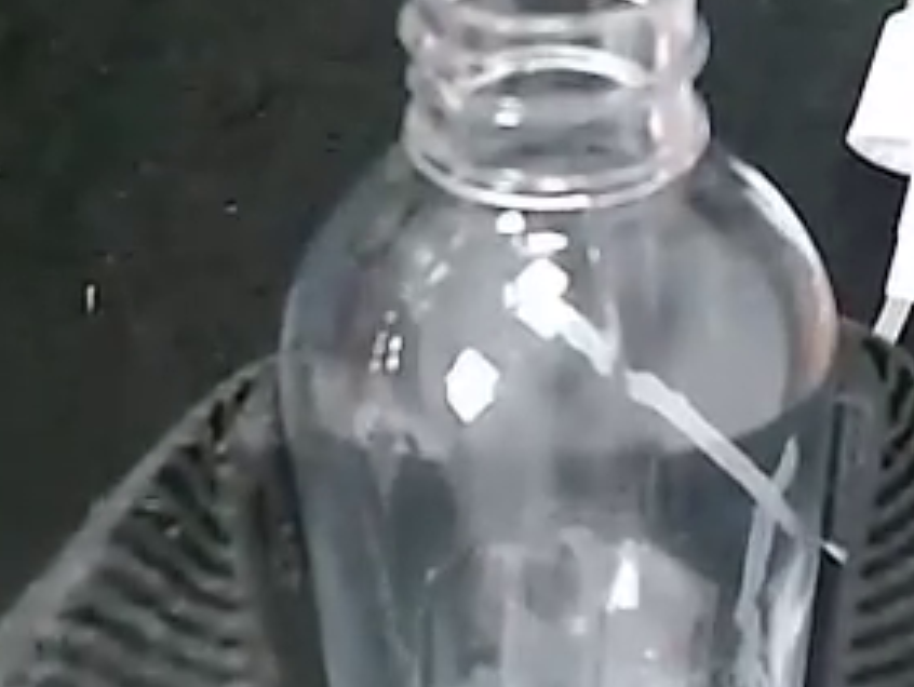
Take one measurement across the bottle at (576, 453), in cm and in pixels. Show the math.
True size ≈ 4.2 cm
Edge pixels: (293, 453), (834, 453)
Size in the image = 834 - 293 = 541 px
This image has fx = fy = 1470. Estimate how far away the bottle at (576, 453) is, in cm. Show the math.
Distance from the camera = focal length × true size / size in the image = 1470 × 4.2 / 541 = 11.4 cm
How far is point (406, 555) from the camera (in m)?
0.110
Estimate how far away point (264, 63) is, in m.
0.187
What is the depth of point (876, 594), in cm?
9.9
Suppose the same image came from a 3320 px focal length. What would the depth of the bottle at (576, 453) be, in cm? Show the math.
Distance from the camera = focal length × true size / size in the image = 3320 × 4.2 / 541 = 25.8 cm
